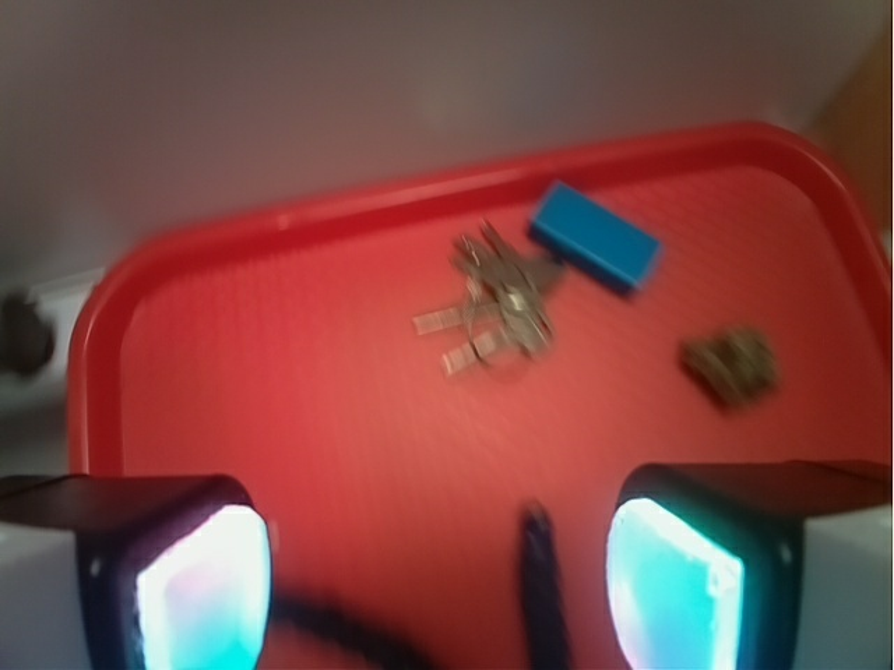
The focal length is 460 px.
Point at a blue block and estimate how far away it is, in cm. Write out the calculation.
Pixel: (573, 226)
Endpoints: (539, 206), (649, 273)
Size in the image = √((649 - 539)² + (273 - 206)²) = 129 px
True size ≈ 6.4 cm
Distance from the camera = focal length × true size / size in the image = 460 × 6.4 / 129 = 22.8 cm
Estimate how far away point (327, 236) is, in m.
0.24
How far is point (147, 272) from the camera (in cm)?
24.0
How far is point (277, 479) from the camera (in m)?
0.22
